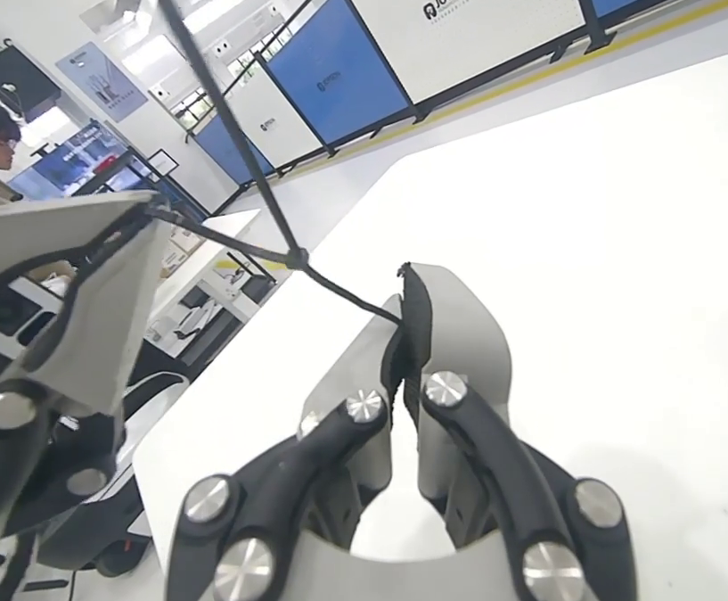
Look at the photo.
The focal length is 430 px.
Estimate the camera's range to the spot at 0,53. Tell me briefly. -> The camera is separated from the spot at 0,53 by 343 centimeters.
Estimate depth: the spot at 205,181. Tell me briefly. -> The depth of the spot at 205,181 is 433 centimeters.
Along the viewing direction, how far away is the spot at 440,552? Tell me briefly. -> From the lens, the spot at 440,552 is about 19 centimeters away.
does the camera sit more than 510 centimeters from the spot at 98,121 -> no
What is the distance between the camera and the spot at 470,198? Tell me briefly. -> Along the camera's viewing axis, the spot at 470,198 is 42 centimeters out.
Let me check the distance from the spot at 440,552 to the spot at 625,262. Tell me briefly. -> A string stretched from the spot at 440,552 to the spot at 625,262 would measure 20 centimeters.
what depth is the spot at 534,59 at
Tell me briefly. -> In camera coordinates, the spot at 534,59 has a depth of 217 centimeters.
